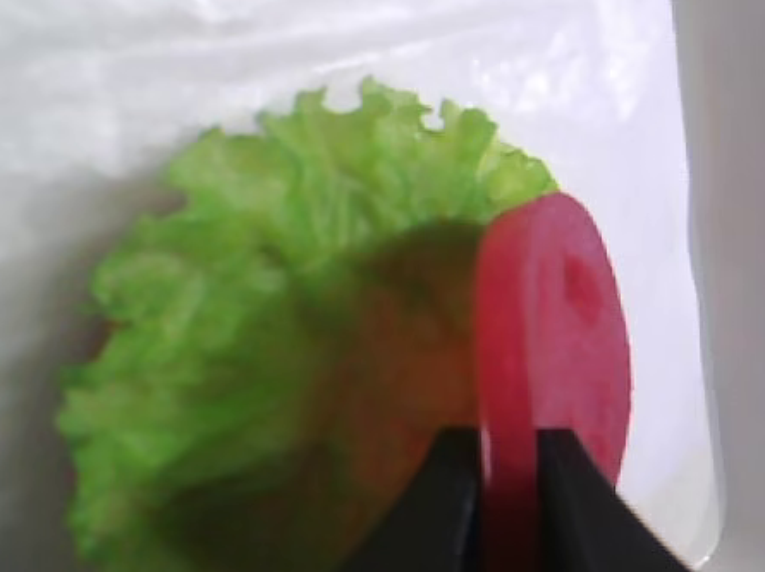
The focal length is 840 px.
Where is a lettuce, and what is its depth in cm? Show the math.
Location: (277, 377)
Endpoints: (81, 552), (484, 115)
Size in pixels = sqrt((484 - 81)^2 + (552 - 115)^2) = 594 px
Physical size: about 9.1 cm
Distance = focal length * physical size / size in pixels = 840 * 9.1 / 594 = 12.9 cm
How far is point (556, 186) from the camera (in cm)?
16.8
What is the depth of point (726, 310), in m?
0.250
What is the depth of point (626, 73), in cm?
21.0
